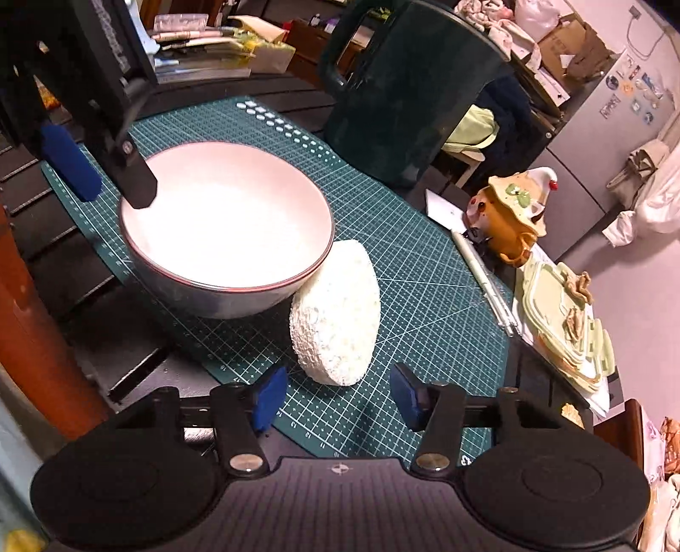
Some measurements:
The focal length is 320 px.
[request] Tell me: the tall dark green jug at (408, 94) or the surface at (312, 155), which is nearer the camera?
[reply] The tall dark green jug at (408, 94)
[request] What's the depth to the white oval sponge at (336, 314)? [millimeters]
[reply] 159 millimeters
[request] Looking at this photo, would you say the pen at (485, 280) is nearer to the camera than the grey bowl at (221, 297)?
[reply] No
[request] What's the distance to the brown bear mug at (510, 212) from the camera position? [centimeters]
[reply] 34.3 centimeters
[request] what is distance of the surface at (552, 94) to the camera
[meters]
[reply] 1.079 meters
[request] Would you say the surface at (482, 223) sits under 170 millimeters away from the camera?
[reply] No
